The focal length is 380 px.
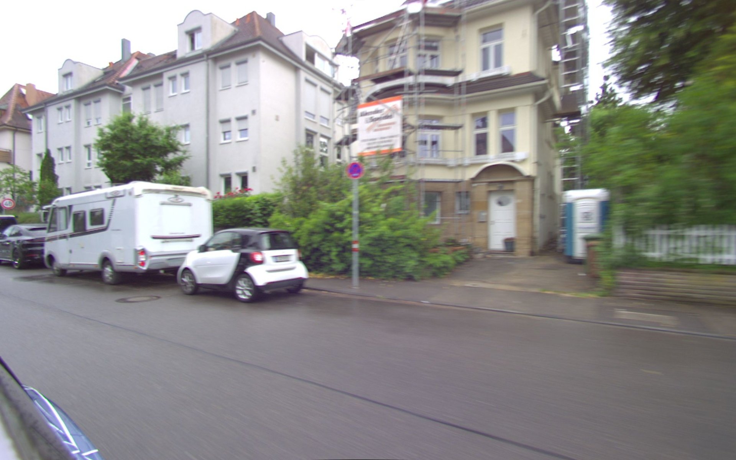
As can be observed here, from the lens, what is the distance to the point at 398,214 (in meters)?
10.5

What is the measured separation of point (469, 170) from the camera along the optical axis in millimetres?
15282

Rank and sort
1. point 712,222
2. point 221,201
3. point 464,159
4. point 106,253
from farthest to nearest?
point 464,159 → point 221,201 → point 106,253 → point 712,222

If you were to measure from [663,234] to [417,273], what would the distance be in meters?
5.20

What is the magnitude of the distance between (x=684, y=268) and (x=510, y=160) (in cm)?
750

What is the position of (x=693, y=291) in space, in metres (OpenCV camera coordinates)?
(6.14, 1.13, 7.09)

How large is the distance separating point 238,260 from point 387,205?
4707 millimetres

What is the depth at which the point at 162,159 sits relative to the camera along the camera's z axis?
19.9 metres

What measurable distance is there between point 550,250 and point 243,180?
16308 millimetres

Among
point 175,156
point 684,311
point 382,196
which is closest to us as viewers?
point 684,311

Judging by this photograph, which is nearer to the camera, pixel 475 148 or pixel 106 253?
pixel 106 253

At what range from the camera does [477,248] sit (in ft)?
46.1

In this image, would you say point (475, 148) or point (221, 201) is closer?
point (221, 201)

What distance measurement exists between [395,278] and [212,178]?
46.5 feet

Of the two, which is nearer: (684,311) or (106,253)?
(684,311)

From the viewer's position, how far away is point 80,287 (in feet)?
32.1

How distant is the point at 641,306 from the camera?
6999 mm

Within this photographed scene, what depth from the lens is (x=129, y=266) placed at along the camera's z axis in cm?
969

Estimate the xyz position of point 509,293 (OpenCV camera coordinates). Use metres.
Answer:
(3.15, 1.35, 8.19)

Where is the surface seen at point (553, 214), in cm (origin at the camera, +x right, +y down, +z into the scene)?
(965, -69, 1927)

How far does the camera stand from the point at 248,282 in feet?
25.5

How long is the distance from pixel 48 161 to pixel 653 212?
104ft

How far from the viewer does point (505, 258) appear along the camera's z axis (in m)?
13.5
